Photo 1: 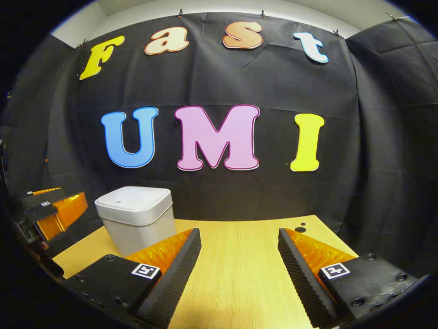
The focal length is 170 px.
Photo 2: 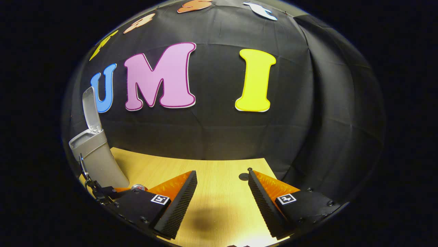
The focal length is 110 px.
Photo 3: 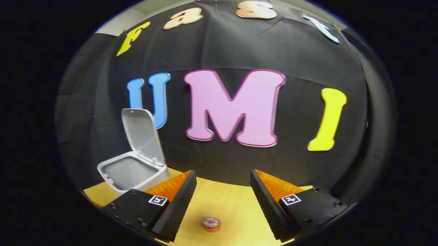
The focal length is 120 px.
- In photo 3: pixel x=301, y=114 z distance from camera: 343 mm.
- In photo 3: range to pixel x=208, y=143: 475 mm.
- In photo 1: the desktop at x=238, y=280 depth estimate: 385 mm.
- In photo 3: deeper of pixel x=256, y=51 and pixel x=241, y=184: Pixel x=241, y=184.
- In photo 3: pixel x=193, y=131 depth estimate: 474 mm.
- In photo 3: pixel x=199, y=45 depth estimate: 365 mm.
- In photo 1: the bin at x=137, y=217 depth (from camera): 345 mm.
